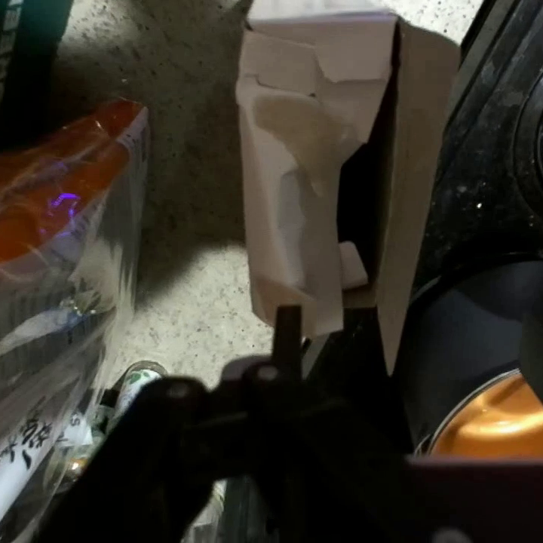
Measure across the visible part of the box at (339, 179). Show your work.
True size ≈ 7.5 cm
Opposite edges: (242, 160), (430, 197)
Apparent size = √((430 − 242)² + (197 − 160)²) = 192 px
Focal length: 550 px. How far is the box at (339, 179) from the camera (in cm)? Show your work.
Distance from the camera = focal length × true size ÷ apparent size = 550 × 7.5 ÷ 192 = 21.5 cm
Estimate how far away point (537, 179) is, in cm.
47.2
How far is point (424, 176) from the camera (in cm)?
21.5
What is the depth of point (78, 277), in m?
0.34
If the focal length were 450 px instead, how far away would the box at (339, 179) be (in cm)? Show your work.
Distance from the camera = focal length × true size ÷ apparent size = 450 × 7.5 ÷ 192 = 17.6 cm
